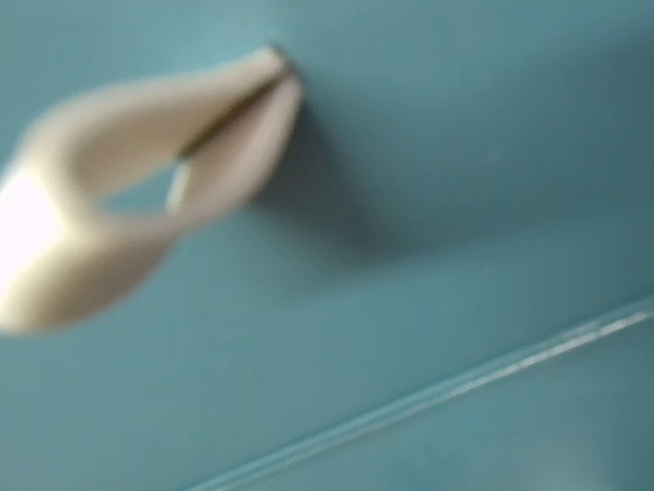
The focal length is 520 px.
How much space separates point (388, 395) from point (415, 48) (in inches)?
1.58

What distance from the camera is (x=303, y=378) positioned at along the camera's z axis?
0.07 meters

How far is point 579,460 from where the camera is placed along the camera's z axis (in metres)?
0.06

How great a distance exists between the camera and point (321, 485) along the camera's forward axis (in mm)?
81

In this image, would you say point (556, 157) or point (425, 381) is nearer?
point (556, 157)

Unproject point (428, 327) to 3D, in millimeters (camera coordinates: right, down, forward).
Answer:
(11, 9, 57)

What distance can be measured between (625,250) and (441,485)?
47 millimetres

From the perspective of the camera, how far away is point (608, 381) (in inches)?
2.13

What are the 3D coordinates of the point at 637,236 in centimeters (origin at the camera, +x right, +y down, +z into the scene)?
(2.9, -0.1, 4.4)

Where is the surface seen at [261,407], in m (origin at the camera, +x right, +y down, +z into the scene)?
(-0.008, 0.020, 0.073)

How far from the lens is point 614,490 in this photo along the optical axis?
2.62 inches

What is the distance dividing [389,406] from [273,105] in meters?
0.04

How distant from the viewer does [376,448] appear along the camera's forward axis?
72 mm

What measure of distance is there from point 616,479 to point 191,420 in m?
0.06

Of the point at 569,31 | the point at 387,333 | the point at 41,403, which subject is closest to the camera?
the point at 569,31

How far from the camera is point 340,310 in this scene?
0.06m

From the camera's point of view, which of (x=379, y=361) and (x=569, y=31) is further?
(x=379, y=361)

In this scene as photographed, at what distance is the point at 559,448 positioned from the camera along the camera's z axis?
0.209ft

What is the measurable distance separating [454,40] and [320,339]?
34mm

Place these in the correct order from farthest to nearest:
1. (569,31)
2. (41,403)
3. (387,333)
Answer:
(41,403) → (387,333) → (569,31)

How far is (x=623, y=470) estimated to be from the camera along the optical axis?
2.49 inches

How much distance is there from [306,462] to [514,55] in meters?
0.06
